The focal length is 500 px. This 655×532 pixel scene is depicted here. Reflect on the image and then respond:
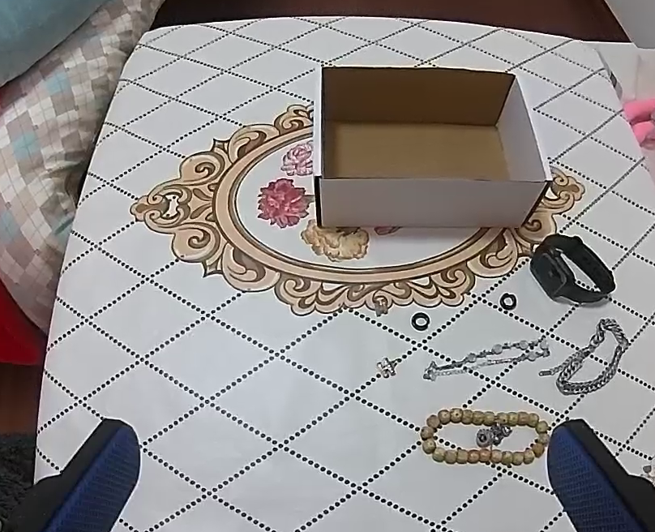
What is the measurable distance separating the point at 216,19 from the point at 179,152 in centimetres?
95.0

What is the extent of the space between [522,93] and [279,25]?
0.291m

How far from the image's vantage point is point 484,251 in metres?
0.394

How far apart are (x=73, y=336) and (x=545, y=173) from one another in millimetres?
392

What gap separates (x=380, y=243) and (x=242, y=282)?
11.4cm

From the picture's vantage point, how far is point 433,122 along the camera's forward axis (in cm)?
44.9

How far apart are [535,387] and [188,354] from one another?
26.3 cm

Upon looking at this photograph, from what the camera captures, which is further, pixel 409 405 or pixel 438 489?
pixel 409 405

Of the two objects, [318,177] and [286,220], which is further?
[286,220]

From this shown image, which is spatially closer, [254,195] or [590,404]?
[590,404]

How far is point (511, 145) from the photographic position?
0.413 meters

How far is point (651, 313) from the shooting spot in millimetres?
367

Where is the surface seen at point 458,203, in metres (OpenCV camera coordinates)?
(0.099, -0.048, 0.368)

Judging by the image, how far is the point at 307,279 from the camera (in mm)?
386

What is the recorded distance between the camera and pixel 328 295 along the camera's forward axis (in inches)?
14.95

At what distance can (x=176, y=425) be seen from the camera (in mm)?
337

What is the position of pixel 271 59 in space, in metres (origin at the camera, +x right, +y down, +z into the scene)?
(-0.060, -0.219, 0.494)

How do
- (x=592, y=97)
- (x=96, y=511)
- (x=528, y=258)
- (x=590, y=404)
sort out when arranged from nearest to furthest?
1. (x=96, y=511)
2. (x=590, y=404)
3. (x=528, y=258)
4. (x=592, y=97)

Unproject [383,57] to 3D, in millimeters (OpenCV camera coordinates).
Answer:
(58, -221, 494)

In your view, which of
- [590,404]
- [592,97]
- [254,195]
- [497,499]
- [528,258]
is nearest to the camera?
[497,499]

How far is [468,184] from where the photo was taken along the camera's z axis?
13.61 inches

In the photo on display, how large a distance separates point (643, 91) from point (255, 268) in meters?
0.884

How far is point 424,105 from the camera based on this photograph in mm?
429
